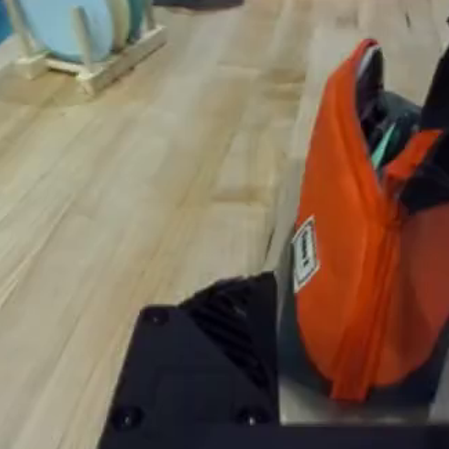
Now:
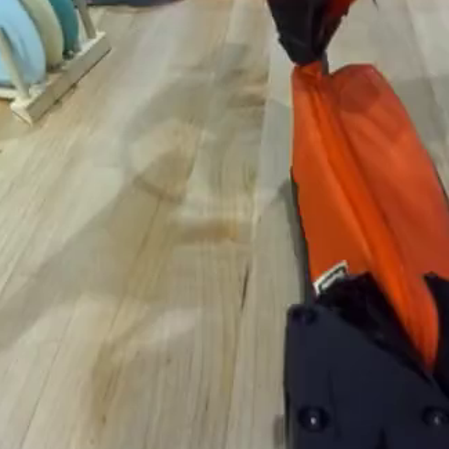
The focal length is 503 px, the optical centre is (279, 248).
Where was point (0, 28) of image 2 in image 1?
[80, 8]
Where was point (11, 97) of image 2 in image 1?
[76, 71]
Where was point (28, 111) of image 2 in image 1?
[91, 83]
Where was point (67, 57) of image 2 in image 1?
[128, 43]
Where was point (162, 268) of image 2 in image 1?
[198, 221]
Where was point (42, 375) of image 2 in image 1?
[87, 291]
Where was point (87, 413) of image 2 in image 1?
[124, 325]
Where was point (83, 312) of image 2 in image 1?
[126, 248]
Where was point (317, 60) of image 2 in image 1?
moved
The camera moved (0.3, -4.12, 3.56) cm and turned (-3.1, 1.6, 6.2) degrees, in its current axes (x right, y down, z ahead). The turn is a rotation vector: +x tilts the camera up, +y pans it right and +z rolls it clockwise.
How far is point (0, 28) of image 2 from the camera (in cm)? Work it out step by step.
Same point in image 1: (80, 8)
Lens distortion: small
Without the rotation = (80, 8) rotated by (3.1, -1.6, -6.2) degrees = (31, -5)
Shift in y = -5 - 28 = -33 px
Pixels from centre = -5 - 248 = -253 px
Depth = (focal length * move down - pixels from centre * move ahead) / shift = (503 * (-4.12) - (-253) * 3.56) / (-33) = (-2072.36 - (-900.68)) / (-33) = -1171.68 / (-33) = 35.5 cm
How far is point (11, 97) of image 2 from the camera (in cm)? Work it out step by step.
Same point in image 1: (76, 71)
Lens distortion: small
Without the rotation = (76, 71) rotated by (3.1, -1.6, -6.2) degrees = (35, 62)
Shift in y = 62 - 97 = -35 px
Pixels from centre = 62 - 248 = -186 px
Depth = (focal length * move down - pixels from centre * move ahead) / shift = (503 * (-4.12) - (-186) * 3.56) / (-35) = (-2072.36 - (-662.16)) / (-35) = -1410.2 / (-35) = 40.3 cm
